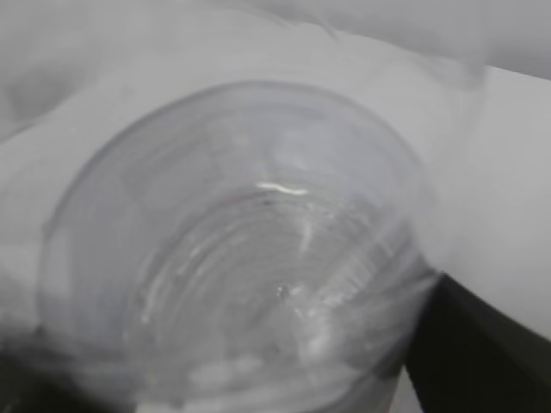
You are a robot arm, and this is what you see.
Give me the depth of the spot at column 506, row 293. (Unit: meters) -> 0.184 m.
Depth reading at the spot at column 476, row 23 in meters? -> 0.283 m.
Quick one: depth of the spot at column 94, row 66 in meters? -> 0.356 m.
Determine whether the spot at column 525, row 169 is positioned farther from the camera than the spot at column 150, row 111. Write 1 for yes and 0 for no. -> 0
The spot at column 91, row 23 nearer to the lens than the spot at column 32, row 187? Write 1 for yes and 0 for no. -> 0
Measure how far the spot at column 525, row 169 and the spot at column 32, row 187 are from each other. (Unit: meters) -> 0.291 m.
